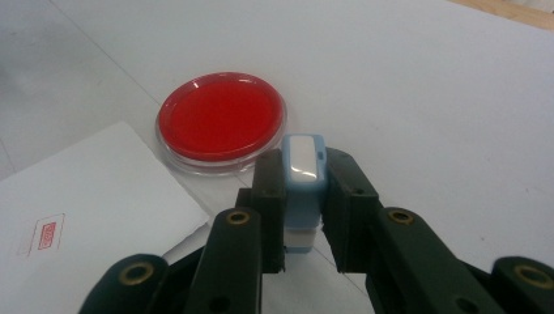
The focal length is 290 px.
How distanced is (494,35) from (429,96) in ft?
0.388

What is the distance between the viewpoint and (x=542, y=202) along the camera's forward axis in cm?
14.6

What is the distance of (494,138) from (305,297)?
0.153 m

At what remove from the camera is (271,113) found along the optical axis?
174mm

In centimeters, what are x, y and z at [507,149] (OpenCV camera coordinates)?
(13.9, -0.4, 16.9)

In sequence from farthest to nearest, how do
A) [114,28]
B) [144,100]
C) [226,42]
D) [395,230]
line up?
[114,28] > [226,42] > [144,100] > [395,230]

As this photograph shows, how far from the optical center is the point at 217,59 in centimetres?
23.8

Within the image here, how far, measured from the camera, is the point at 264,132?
0.535ft

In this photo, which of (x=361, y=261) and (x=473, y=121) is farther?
(x=473, y=121)

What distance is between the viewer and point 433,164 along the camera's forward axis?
0.164 metres

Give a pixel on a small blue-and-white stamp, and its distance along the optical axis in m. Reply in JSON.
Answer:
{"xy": [302, 172], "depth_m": 0.089}

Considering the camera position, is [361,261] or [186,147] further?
[186,147]

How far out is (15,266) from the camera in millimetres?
132

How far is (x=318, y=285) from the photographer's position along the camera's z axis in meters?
0.124

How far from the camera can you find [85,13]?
0.298 metres

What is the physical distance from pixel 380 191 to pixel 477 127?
8.7cm

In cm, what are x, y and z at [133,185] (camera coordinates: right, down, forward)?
(-8.0, 1.6, 15.9)

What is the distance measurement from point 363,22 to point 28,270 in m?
0.303
